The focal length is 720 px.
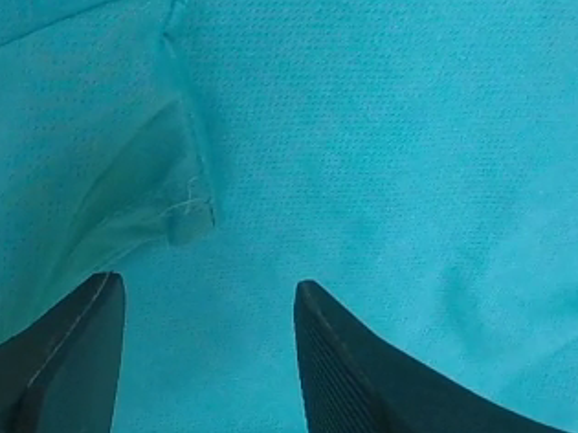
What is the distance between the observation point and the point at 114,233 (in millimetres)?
176

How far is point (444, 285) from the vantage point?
0.220 metres

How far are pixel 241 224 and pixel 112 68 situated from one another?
0.179ft

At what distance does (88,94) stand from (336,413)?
9.3cm

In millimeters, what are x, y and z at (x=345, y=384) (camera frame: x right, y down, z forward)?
(7, 21, 94)

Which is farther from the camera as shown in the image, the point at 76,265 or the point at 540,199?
the point at 540,199

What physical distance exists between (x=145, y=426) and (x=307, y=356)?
11.2 cm

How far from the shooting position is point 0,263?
171 millimetres

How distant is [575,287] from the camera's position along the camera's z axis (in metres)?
0.236

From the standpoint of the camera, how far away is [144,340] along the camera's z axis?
0.199 metres

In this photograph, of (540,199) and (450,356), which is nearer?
(540,199)

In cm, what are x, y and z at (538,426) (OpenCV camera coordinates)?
(2.6, 2.2, 8.0)

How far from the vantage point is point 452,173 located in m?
0.198

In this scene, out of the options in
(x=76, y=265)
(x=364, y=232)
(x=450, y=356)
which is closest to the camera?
(x=76, y=265)

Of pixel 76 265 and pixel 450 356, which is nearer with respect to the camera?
pixel 76 265

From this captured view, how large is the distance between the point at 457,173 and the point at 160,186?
81 millimetres

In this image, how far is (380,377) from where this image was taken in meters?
0.093

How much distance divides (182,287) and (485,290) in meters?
0.094

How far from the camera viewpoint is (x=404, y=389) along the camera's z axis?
0.292ft

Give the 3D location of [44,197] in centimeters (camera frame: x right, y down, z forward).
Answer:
(-5.8, -0.5, 16.6)

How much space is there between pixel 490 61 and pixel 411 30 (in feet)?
0.081

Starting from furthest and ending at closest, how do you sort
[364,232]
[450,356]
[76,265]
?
[450,356] > [364,232] > [76,265]

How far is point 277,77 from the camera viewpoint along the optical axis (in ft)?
0.552
